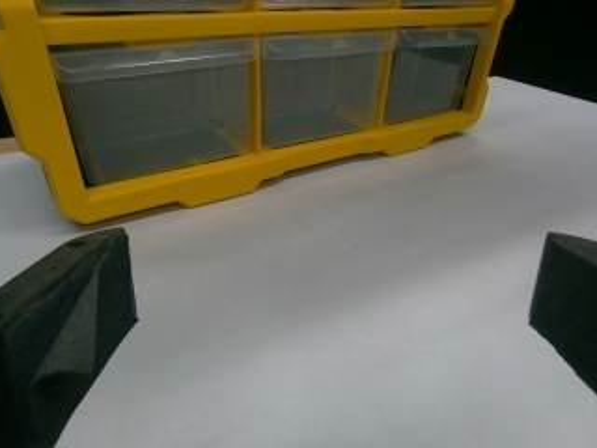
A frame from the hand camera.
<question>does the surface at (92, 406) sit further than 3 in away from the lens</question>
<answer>yes</answer>
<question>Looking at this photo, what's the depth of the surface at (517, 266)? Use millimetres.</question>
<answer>243 mm</answer>
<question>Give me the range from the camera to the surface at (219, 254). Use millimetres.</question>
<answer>239 mm</answer>
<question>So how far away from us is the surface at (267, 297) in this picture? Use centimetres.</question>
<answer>21.0 cm</answer>
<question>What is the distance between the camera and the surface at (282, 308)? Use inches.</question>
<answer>8.0 in</answer>
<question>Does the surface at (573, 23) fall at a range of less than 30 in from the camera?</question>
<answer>no</answer>
